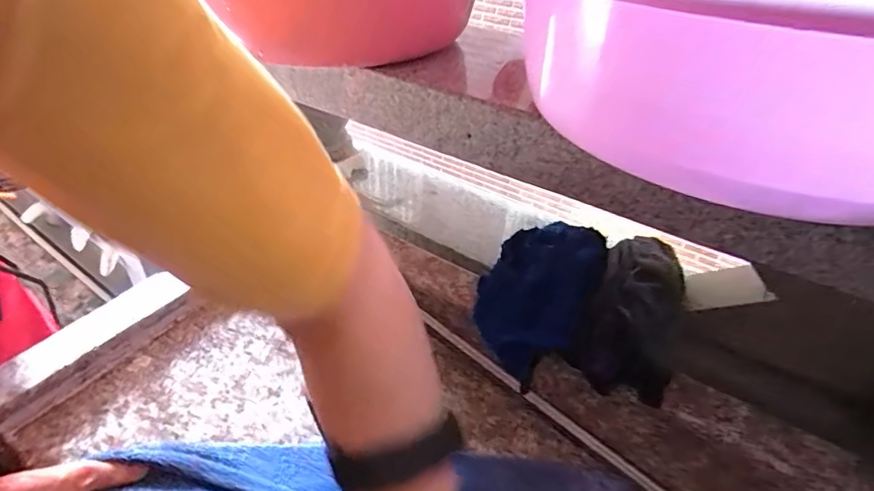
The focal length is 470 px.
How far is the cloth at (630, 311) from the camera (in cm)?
38.2
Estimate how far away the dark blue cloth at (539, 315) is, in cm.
41.4
